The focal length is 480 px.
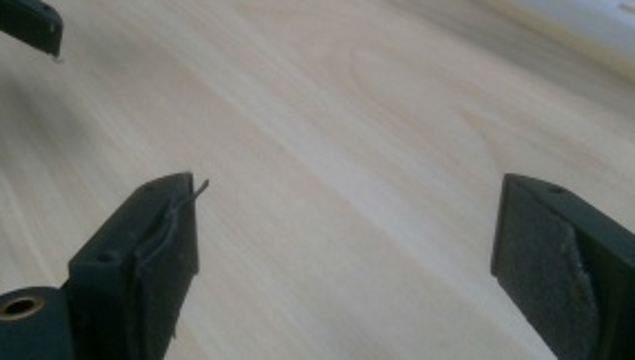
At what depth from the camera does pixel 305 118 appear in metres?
0.23

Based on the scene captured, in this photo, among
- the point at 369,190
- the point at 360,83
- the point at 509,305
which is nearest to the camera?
the point at 509,305

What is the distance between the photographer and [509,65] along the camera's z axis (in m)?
0.23

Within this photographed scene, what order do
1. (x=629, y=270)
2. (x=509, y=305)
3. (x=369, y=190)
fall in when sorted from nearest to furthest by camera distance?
(x=629, y=270) → (x=509, y=305) → (x=369, y=190)

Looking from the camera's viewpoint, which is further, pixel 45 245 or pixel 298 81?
pixel 298 81

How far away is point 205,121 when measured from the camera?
0.24m

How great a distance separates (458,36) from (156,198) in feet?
0.69

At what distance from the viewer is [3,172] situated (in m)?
0.24

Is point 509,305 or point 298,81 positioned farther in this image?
point 298,81

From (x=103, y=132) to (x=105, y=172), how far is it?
2.8cm

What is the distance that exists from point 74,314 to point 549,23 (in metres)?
0.24

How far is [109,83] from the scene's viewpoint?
0.897ft

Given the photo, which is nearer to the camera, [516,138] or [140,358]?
[140,358]

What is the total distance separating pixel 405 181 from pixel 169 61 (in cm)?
15.8

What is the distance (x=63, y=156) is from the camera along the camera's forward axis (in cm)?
24.5

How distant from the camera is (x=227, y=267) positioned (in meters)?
0.20

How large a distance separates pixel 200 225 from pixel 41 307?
0.15 meters

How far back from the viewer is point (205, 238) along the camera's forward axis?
20.4 centimetres

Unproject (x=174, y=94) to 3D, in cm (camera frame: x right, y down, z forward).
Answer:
(-7.8, -4.7, 26.0)

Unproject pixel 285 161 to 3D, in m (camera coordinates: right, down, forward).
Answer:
(-0.015, -0.009, 0.222)

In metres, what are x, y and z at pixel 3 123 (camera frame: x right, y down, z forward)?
(-0.180, -0.032, 0.268)

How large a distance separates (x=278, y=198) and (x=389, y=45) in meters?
0.11

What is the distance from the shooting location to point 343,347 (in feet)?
0.56
